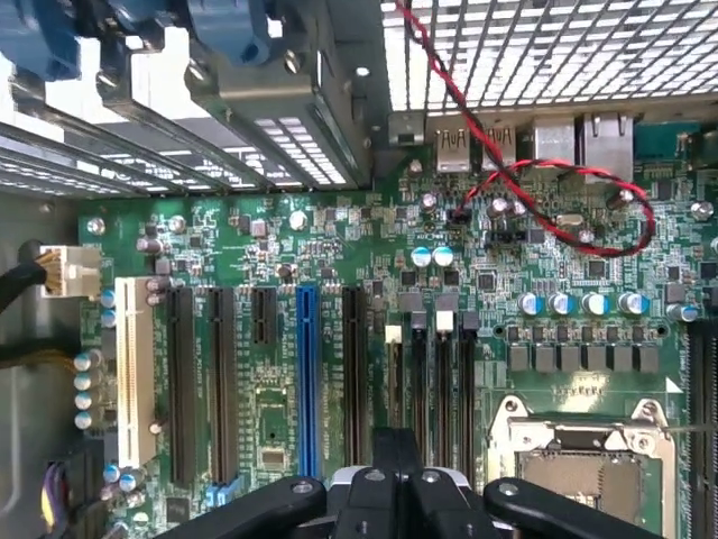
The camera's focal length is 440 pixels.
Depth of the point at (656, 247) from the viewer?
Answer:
Roughly 7 inches.
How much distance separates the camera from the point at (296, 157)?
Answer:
Roughly 6 inches.
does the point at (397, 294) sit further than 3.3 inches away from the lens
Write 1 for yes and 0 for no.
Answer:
1
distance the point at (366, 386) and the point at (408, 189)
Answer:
Roughly 4 inches.
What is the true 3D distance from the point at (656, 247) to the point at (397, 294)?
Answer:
Roughly 4 inches.
